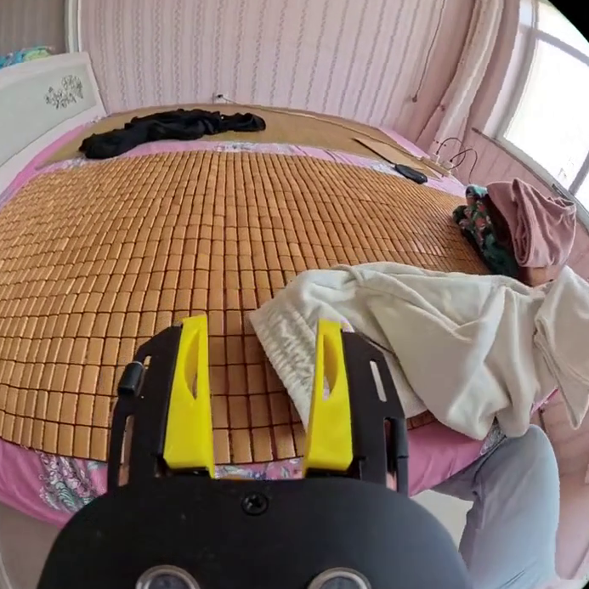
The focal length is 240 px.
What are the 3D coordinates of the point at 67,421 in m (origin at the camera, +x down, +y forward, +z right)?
(0.168, 0.197, -0.304)

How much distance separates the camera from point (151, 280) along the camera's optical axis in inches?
14.80

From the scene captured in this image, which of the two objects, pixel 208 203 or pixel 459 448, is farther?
pixel 208 203

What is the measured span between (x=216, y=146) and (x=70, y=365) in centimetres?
91.7

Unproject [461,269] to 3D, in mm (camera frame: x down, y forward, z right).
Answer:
(-88, 651, 520)

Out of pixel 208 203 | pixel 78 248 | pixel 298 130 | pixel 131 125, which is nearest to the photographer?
pixel 78 248

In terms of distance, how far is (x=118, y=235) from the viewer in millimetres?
426

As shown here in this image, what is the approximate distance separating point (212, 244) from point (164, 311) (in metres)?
0.186

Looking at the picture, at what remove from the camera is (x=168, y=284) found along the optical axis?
37.6cm

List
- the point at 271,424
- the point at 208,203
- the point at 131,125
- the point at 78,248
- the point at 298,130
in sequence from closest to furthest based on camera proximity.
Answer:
1. the point at 271,424
2. the point at 78,248
3. the point at 208,203
4. the point at 131,125
5. the point at 298,130

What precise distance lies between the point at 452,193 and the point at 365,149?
1.826 ft

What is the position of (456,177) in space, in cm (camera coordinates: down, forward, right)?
(-87.1, 143.5, 120.5)

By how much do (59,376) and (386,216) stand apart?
0.880 m

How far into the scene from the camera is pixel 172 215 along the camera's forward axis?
0.499 m

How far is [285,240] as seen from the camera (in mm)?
521

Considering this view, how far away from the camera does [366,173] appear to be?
0.930 metres

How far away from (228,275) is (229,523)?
409 mm

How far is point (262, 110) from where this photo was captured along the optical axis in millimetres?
1452

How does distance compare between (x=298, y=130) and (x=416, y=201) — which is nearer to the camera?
(x=416, y=201)

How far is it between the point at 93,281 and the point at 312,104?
211.7cm

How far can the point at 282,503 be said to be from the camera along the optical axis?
0.138 feet

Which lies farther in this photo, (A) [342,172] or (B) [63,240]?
(A) [342,172]

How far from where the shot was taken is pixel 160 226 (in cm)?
46.8
